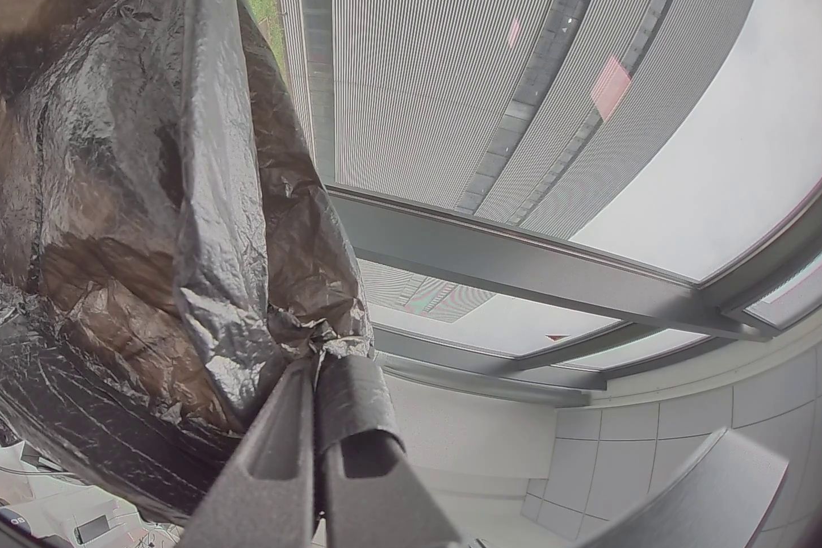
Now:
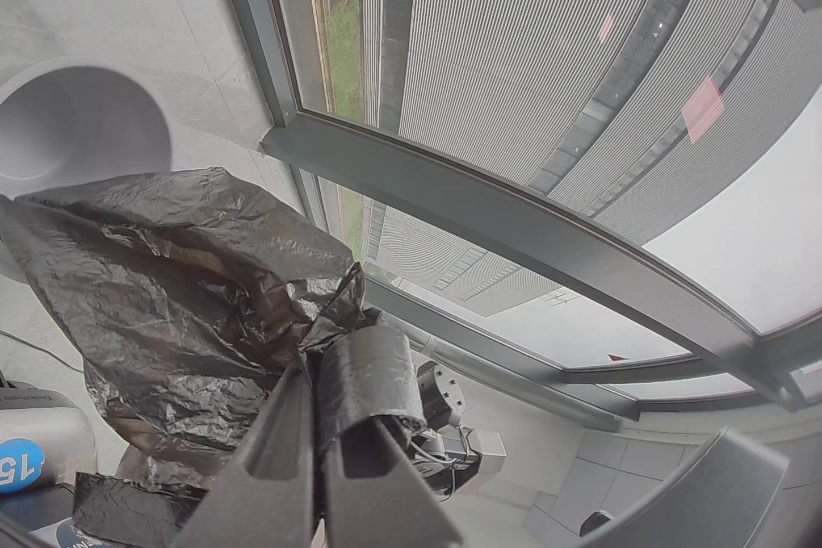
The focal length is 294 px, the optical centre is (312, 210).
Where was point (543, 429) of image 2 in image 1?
[515, 419]
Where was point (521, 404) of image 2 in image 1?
[486, 399]
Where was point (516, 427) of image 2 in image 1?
[486, 423]
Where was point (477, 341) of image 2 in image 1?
[424, 347]
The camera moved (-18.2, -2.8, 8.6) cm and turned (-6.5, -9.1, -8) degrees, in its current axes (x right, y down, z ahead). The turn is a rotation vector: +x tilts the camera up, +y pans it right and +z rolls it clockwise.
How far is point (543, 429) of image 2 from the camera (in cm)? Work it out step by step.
In image 1: (515, 419)
Lens distortion: too large to triangulate
Depth ~ 173.7 cm
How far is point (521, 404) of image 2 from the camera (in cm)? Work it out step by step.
In image 1: (486, 399)
Lens distortion: too large to triangulate
Depth ~ 185.5 cm
